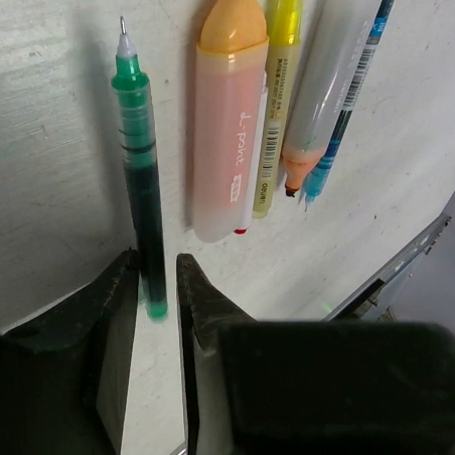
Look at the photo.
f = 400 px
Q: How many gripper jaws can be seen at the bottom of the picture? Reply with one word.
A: Two
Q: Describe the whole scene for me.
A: Several pens and markers lie on a pale, slightly scuffed surface, seen from a camera above a dark gripper. A green pen is between the gripper's jaws, and a group of others, including orange, yellow and blue ones, lies to its right. A metallic edge runs across the lower right corner.
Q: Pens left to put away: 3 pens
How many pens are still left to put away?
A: 3 pens
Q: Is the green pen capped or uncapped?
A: Uncapped, with its tip exposed
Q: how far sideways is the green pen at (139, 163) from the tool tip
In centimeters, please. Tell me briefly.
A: About 0.4 centimetres to the left.
